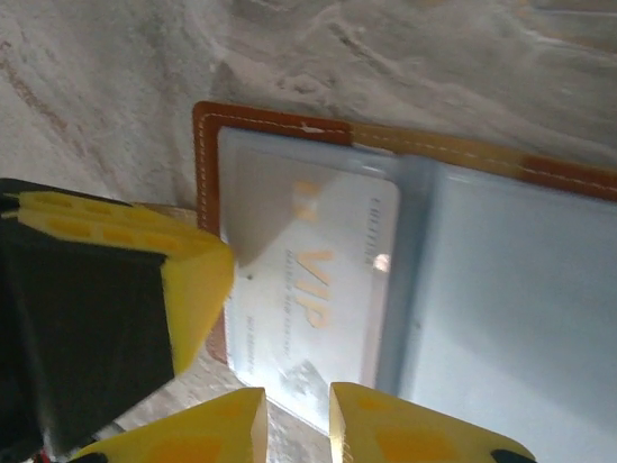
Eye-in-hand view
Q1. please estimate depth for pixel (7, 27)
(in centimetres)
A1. 20.0 centimetres

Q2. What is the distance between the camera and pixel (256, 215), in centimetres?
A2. 13.7 centimetres

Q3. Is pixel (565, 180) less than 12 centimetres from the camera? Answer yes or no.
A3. Yes

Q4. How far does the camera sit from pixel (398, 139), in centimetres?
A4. 11.2 centimetres

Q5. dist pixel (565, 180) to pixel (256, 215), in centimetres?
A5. 8.3 centimetres

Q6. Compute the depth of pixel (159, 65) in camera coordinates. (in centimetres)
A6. 15.3 centimetres

